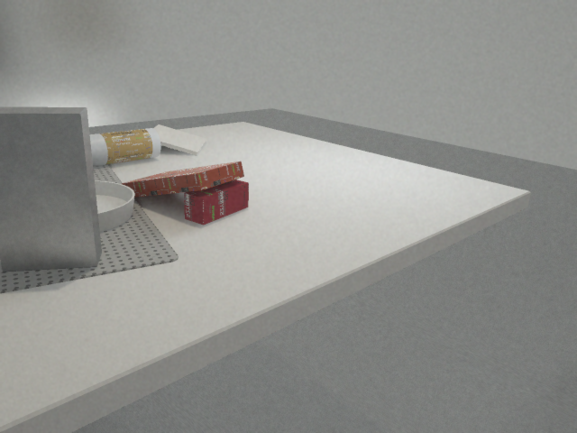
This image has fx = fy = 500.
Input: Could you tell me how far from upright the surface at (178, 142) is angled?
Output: ~76 degrees
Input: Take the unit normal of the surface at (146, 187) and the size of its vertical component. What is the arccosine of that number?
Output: ~90 degrees
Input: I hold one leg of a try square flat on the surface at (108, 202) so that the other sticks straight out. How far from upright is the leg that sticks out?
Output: ~0 degrees
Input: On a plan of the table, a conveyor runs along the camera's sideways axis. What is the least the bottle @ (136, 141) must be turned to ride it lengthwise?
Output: ~42 degrees
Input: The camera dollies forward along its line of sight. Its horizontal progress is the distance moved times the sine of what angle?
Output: ~69 degrees
